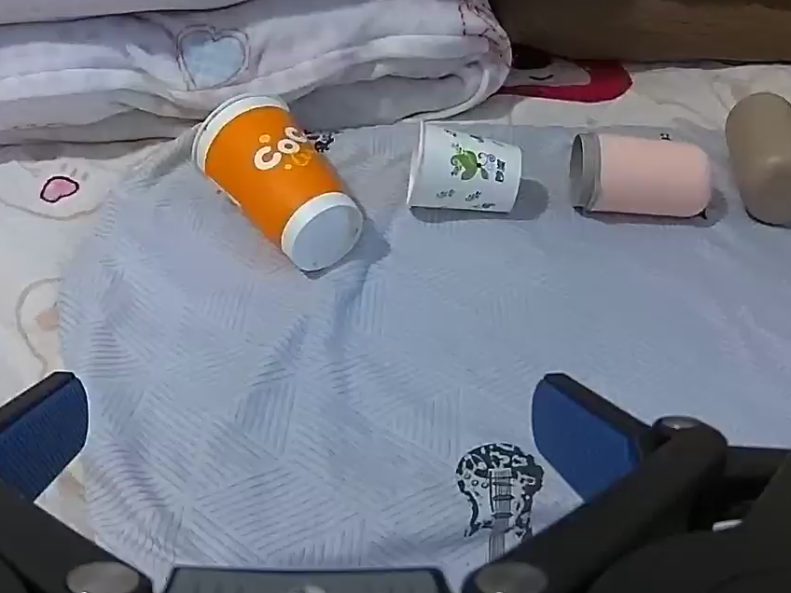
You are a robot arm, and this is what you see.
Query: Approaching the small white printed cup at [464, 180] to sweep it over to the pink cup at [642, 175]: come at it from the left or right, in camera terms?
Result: Left
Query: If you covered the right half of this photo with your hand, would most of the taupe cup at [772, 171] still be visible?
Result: No
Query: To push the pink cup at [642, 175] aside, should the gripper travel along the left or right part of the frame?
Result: Right
